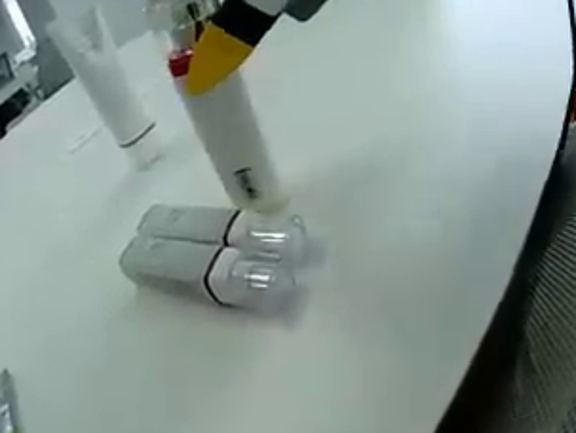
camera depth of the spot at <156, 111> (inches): 20.4
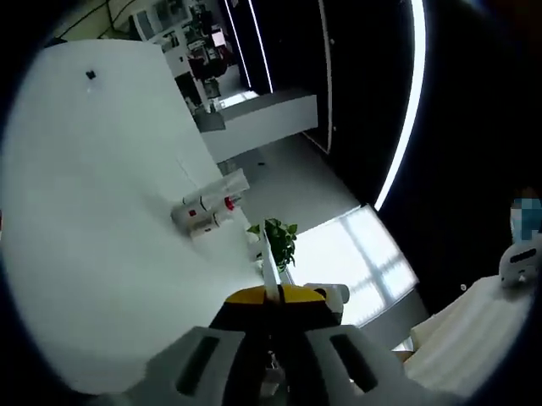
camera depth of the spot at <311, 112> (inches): 116.8
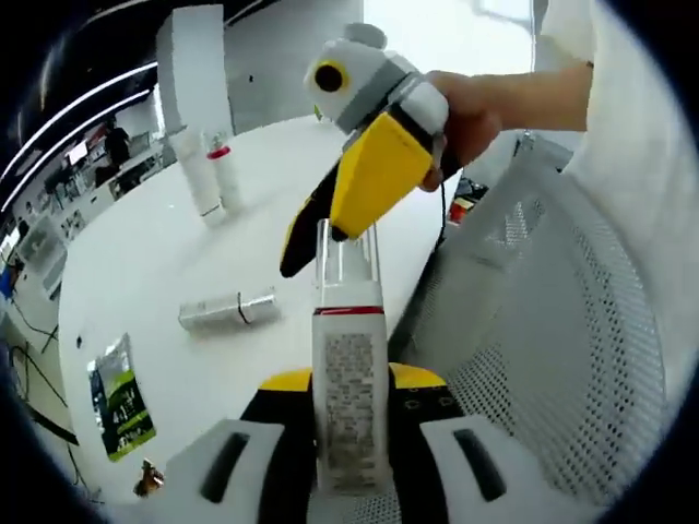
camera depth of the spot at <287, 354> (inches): 8.1
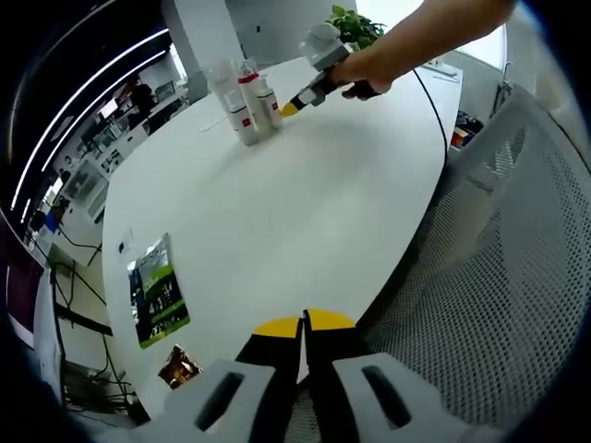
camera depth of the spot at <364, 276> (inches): 7.1
